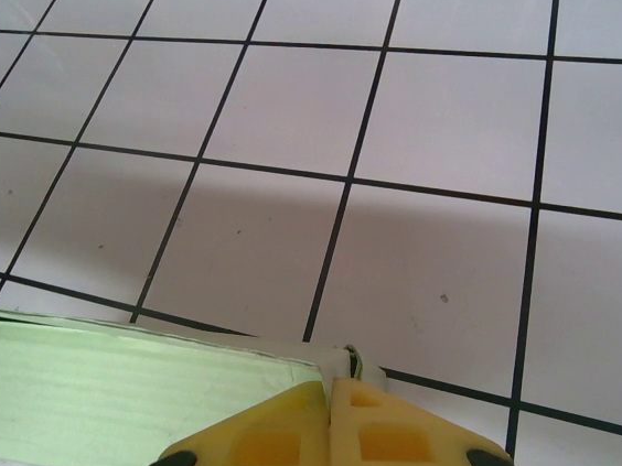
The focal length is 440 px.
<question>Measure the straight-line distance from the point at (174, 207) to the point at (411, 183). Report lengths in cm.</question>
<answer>roughly 14.3 centimeters</answer>
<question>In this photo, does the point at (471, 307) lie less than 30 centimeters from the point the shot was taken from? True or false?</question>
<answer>true</answer>
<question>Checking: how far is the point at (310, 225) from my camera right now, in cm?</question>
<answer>roughly 24.6 centimeters</answer>
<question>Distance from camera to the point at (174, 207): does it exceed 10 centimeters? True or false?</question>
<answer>true</answer>
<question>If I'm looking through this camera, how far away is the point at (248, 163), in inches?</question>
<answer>roughly 10.7 inches</answer>
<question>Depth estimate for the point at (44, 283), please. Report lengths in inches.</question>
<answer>roughly 10.5 inches</answer>
